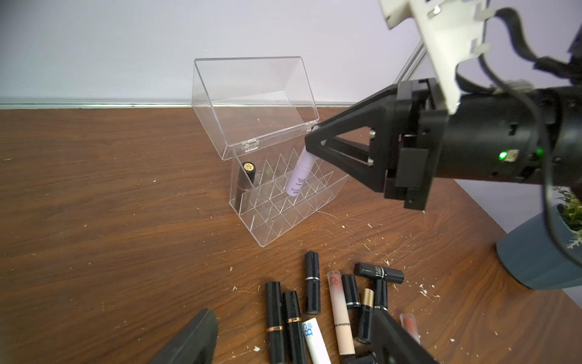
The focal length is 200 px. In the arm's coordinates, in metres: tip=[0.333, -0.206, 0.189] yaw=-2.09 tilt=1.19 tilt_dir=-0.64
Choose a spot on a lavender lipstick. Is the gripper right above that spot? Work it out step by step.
Lavender lipstick: pixel (300, 176)
Where the gripper would land: (245, 354)
Gap right in the image ~ 0.025 m
Gap up in the image ~ 0.140 m
Image right, in the arm's axes = (cos(yaw), sin(yaw)) = (cos(-2.09), sin(-2.09)) = (-0.496, -0.868)
Image up, in the arm's axes = (-sin(yaw), cos(yaw)) = (0.868, -0.496)
Move = gap right * image right + gap up * image up = 0.025 * (-0.496, -0.868) + 0.140 * (0.868, -0.496) = (0.109, -0.091) m
Goal = tip + move = (0.333, -0.206) + (0.109, -0.091) = (0.442, -0.297) m
Length of the move = sqrt(0.109**2 + (-0.091)**2) = 0.142 m
Lined up (within 0.02 m)? 0.142 >= 0.02, so no
